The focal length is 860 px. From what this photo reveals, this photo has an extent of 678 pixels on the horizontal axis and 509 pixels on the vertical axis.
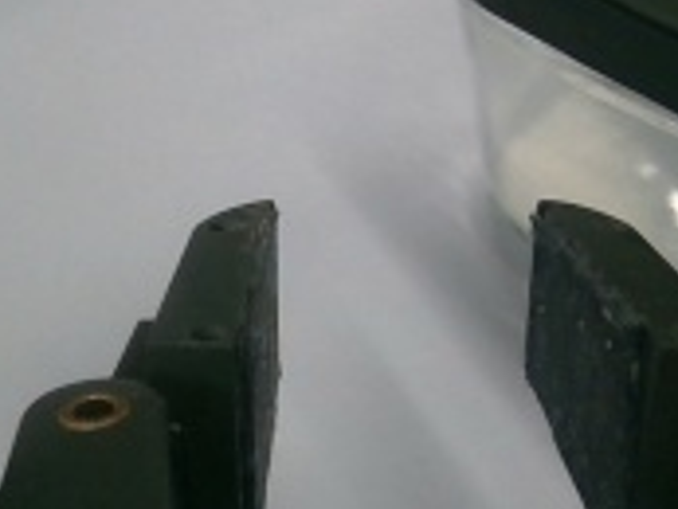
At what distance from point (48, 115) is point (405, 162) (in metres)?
0.11

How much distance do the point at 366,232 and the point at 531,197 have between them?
3.8cm

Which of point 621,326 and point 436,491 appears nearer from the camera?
point 621,326

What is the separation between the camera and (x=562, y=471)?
157 mm

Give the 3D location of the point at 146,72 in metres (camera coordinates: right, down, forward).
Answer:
(-0.055, -0.052, 0.242)

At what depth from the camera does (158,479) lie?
0.208ft

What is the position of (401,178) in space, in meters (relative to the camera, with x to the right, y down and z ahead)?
(0.015, -0.018, 0.201)

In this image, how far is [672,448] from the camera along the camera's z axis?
0.240 feet

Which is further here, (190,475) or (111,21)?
(111,21)

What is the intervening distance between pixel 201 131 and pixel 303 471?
9.9cm

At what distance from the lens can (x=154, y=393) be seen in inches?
2.93

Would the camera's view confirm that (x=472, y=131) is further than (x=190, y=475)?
Yes

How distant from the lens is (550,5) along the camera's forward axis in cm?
11.6

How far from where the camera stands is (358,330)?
0.18 meters

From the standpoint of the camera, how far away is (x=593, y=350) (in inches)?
3.23

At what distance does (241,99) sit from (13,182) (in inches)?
2.64

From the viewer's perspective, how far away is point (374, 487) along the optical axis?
16.4cm
